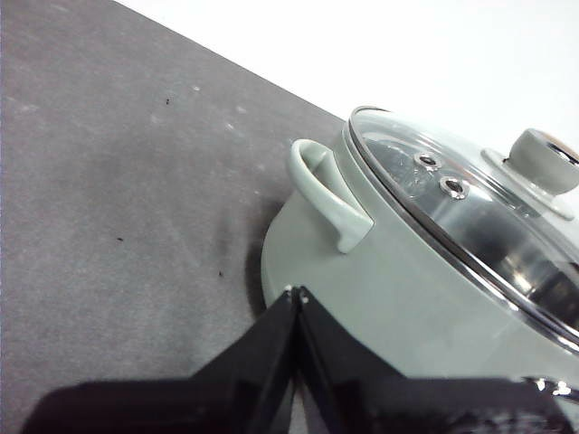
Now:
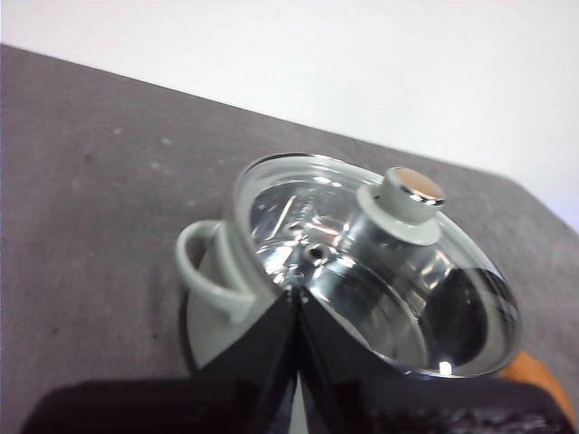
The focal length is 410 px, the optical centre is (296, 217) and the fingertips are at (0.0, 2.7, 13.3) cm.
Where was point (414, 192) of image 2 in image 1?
[562, 150]
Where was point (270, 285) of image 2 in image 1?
[398, 207]
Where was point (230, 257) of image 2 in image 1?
[342, 178]
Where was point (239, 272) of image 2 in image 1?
[354, 193]
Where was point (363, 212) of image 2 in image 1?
[494, 166]
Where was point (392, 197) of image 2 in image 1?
[532, 155]
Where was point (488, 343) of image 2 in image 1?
out of view
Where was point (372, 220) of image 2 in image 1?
[504, 176]
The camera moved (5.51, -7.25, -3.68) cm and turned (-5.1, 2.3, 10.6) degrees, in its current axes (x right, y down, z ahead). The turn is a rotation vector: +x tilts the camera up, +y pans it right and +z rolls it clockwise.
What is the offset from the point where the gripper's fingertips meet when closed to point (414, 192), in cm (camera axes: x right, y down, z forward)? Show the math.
In image 1: (562, 150)
Lens distortion: small
With the camera's turn undone = (562, 150) rotated by (5.1, -2.3, -10.6) degrees = (525, 67)
Parallax in y = 67 - 192 = -125 px
Pixels from centre = 67 - 217 = -150 px
Depth = (focal length * move down - pixels from centre * move ahead) / parallax = (410 * (-7.25) - (-150) * (-3.68)) / (-125) = (-2972.5 - 552) / (-125) = -3524.5 / (-125) = 28.2 cm
Right of the camera = (x - centre x) * depth / focal length = (414 - 296) * 28.2 / 410 = 8.1 cm
Down from the camera = (y - centre y) * depth / focal length = (192 - 217) * 28.2 / 410 = -1.7 cm
Offset = (right, down, depth) - fingertips = (8.1, -1.7, 28.2) - (0.0, 2.7, 13.3) = (8.1, -4.4, 14.9) cm
Is that point where the fingertips would close? no
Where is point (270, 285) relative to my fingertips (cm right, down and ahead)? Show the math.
In image 1: (398, 207)
Lens distortion: small
With the camera's turn undone = (398, 207) rotated by (5.1, -2.3, -10.6) degrees = (375, 154)
Parallax in y = 154 - 285 = -131 px
Pixels from centre = 154 - 217 = -63 px
Depth = (focal length * move down - pixels from centre * move ahead) / parallax = (410 * (-7.25) - (-63) * (-3.68)) / (-131) = (-2972.5 - 231.84) / (-131) = -3204.34 / (-131) = 24.5 cm
Right of the camera = (x - centre x) * depth / focal length = (270 - 296) * 24.5 / 410 = -1.6 cm
Down from the camera = (y - centre y) * depth / focal length = (285 - 217) * 24.5 / 410 = 4.1 cm
Offset = (right, down, depth) - fingertips = (-1.6, 4.1, 24.5) - (0.0, 2.7, 13.3) = (-1.6, 1.4, 11.2) cm
Is that point where the fingertips would close? no
